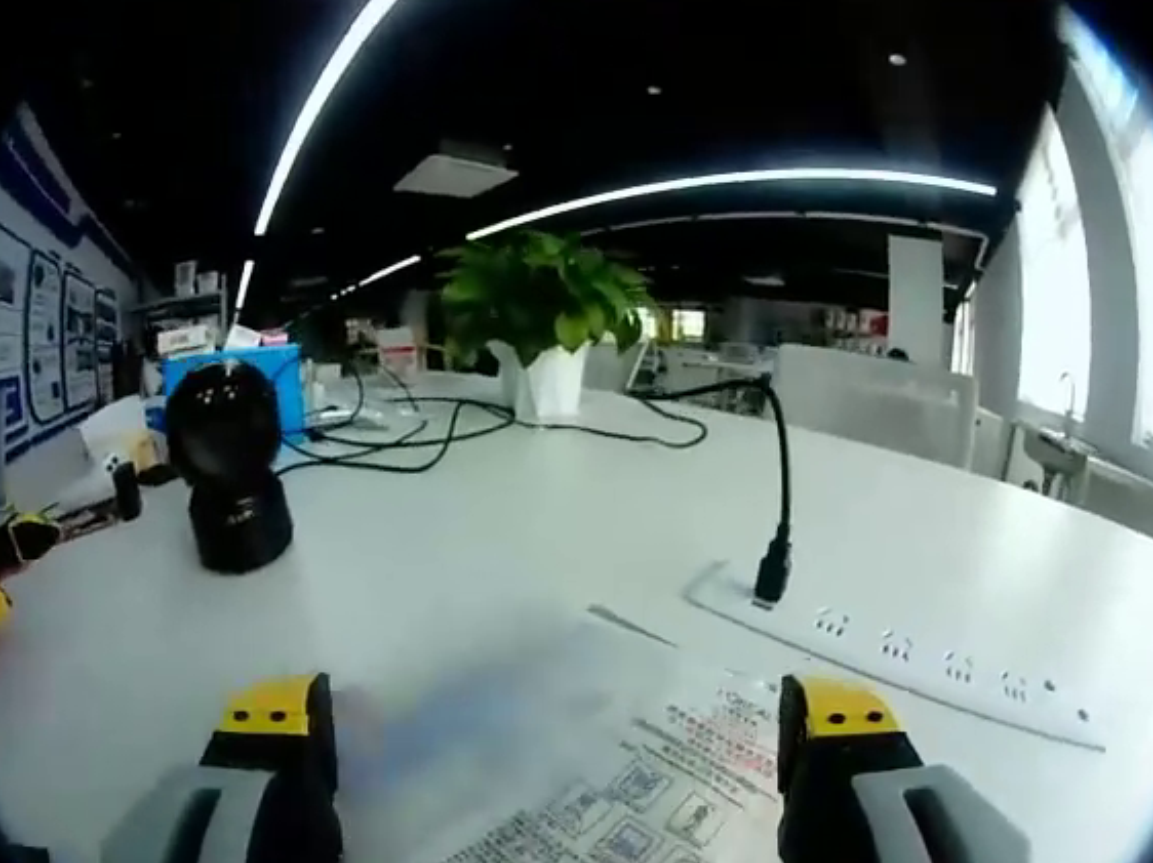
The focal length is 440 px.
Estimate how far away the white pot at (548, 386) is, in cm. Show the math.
True size ~ 13.4 cm
Edges: (503, 381), (581, 385)
Size in the image = sqrt((581 - 503)**2 + (385 - 381)**2) = 78 px
Depth = focal length * true size / size in the image = 440 * 13.4 / 78 = 75.6 cm
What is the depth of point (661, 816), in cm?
10.2
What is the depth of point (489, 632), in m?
0.203
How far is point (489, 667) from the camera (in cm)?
17.2
